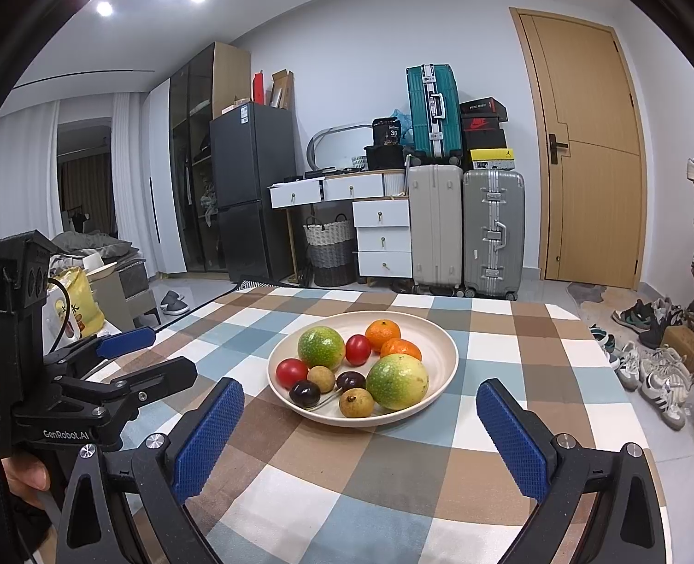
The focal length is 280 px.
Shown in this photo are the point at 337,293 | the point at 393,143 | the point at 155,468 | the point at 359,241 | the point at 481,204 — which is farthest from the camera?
the point at 359,241

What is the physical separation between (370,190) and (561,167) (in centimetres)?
134.7

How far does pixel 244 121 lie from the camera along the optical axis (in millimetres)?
1766

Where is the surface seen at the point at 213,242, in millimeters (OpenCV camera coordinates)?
(-1255, -390, 2440)

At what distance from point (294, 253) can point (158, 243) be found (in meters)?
2.061

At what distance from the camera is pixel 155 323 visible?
1628 mm

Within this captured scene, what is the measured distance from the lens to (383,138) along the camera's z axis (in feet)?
4.942

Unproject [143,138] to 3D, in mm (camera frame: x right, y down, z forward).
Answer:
(-2449, -1770, 2411)

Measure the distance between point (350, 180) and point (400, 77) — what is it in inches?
38.41

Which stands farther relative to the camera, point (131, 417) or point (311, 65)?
point (311, 65)

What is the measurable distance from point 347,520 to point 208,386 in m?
0.225

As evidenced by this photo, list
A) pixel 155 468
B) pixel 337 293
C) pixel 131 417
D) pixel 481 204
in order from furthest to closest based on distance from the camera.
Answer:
pixel 481 204 > pixel 337 293 > pixel 131 417 > pixel 155 468

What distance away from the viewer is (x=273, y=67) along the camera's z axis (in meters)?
2.030

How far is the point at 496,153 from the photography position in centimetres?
131.1

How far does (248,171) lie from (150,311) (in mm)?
1210

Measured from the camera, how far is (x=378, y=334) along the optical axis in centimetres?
30.3

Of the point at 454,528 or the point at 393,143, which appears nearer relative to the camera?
the point at 454,528

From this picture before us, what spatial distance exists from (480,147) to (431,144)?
0.290 meters

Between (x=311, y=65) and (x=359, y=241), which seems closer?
(x=359, y=241)

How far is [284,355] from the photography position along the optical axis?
12.10 inches

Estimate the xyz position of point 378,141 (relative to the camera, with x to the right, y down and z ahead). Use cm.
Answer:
(17.8, -84.0, 153.3)

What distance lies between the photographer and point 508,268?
1355mm

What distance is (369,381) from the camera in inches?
8.75
